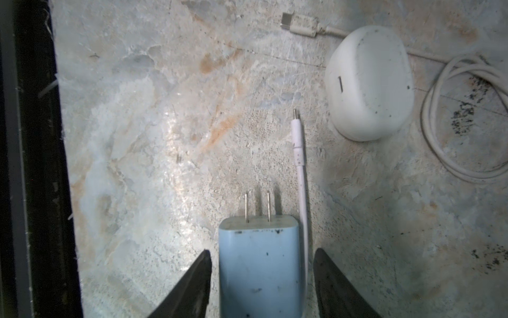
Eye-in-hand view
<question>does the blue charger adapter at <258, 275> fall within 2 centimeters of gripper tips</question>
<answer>yes</answer>
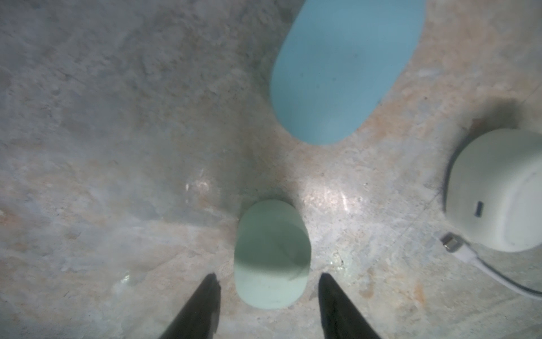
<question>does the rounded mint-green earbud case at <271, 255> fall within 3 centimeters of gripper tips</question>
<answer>yes</answer>
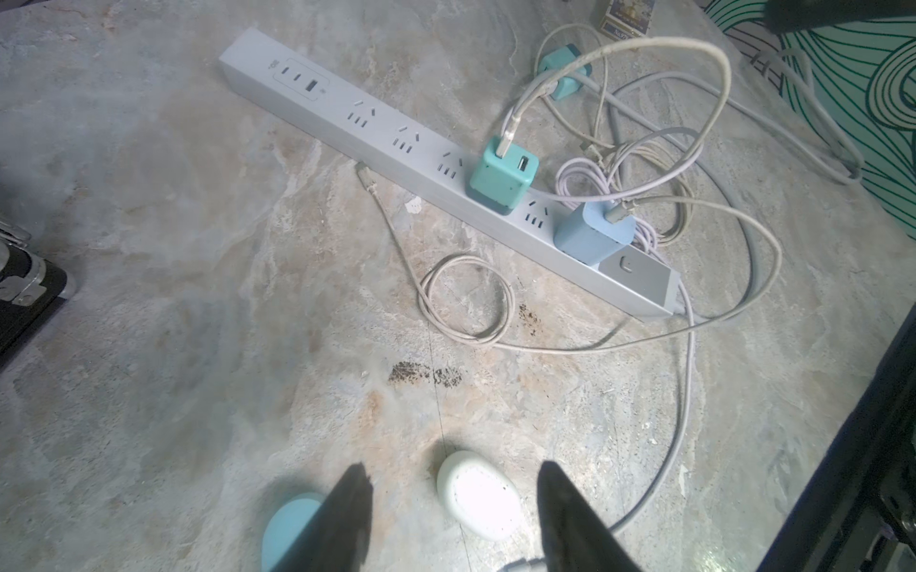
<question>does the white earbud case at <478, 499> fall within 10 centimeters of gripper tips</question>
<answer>no</answer>
